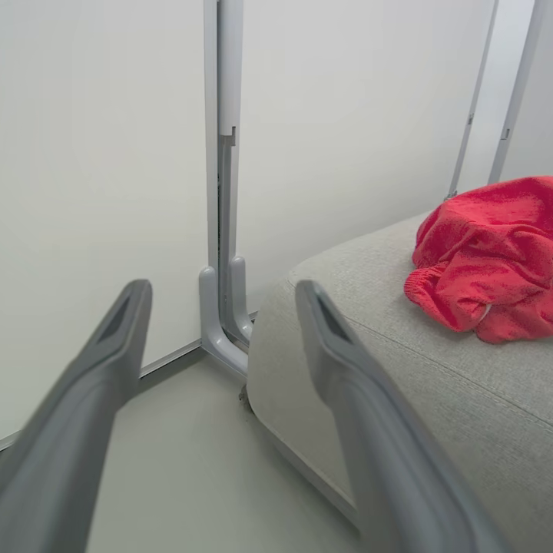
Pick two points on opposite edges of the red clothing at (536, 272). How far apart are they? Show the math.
Actual size ≈ 15.0 cm
Opposite edges: (519, 179), (548, 335)
Size in the image = sqrt((548 - 519)^2 + (335 - 179)^2) = 159 px
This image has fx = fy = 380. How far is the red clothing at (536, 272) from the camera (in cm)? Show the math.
Depth = focal length * actual size / size in the image = 380 * 15.0 / 159 = 35.8 cm
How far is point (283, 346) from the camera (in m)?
0.50
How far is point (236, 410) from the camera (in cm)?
75.1
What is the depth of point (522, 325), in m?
0.34
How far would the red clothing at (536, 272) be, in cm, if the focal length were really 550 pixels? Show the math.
Depth = focal length * actual size / size in the image = 550 * 15.0 / 159 = 51.9 cm
